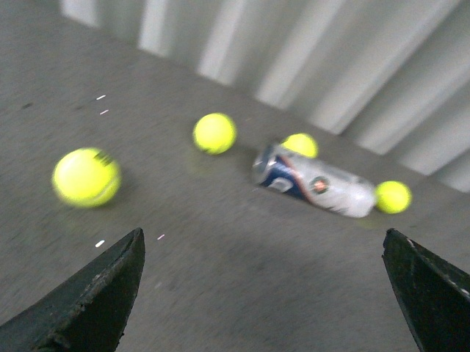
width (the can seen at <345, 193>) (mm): 73
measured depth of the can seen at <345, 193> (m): 0.49
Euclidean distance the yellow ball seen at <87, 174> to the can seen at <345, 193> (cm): 38
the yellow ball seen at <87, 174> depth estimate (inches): 12
